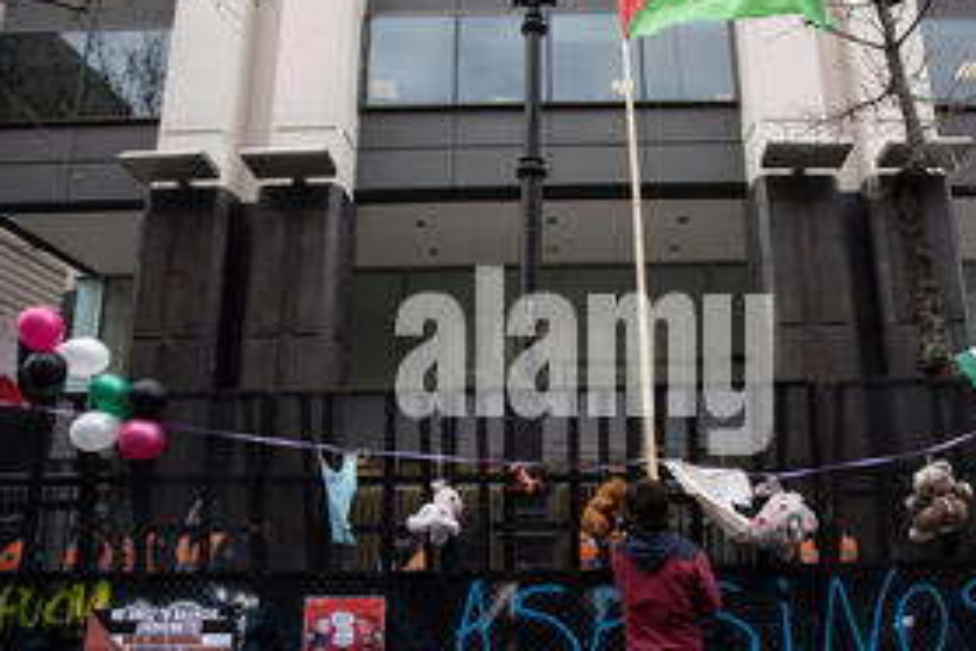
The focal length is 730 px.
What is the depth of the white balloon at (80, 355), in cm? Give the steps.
Edge pixels: (56, 352), (110, 351)
True size ≈ 38.6 cm
Size in pixels = √((110 - 56)² + (352 - 351)²) = 54 px
Depth = focal length × true size / size in pixels = 730 × 38.6 / 54 = 521.8 cm
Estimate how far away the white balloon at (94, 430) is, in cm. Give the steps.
Edge pixels: (68, 432), (119, 432)
True size ≈ 34.0 cm
Size in pixels = 119 - 68 = 51 px
Depth = focal length × true size / size in pixels = 730 × 34.0 / 51 = 486.7 cm
